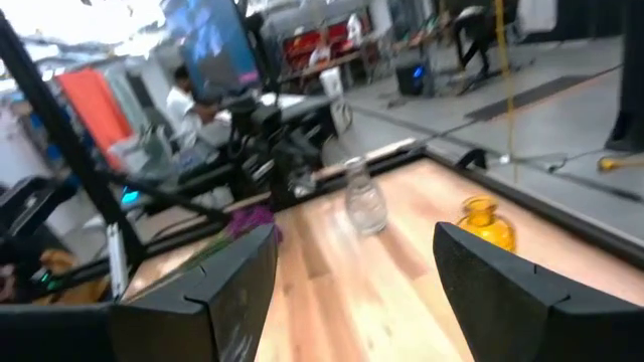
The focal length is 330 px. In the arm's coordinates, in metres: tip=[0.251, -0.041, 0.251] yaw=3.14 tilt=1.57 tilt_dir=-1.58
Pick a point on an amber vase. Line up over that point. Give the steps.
Amber vase: at (481, 221)
Spot straight below the gripper: below the picture
Gap right in the picture ≈ 0.119 m
Gap up in the picture ≈ 0.215 m
Picture right, in the arm's axes = (cos(yaw), sin(yaw)) = (cos(3.14), sin(3.14)) = (-1.000, 0.002)
Picture up, in the arm's axes = (-sin(yaw), cos(yaw)) = (-0.002, -1.000)
Move = gap right * picture right + gap up * picture up = 0.119 * (-1.000, 0.002) + 0.215 * (-0.002, -1.000) = (-0.119, -0.215) m
Goal = tip + move = (0.251, -0.041) + (-0.119, -0.215) = (0.132, -0.256) m
Distance to move = sqrt((-0.119)^2 + (-0.215)^2) = 0.246 m
Already lined up (within 0.02 m)? 0.246 >= 0.02, so no
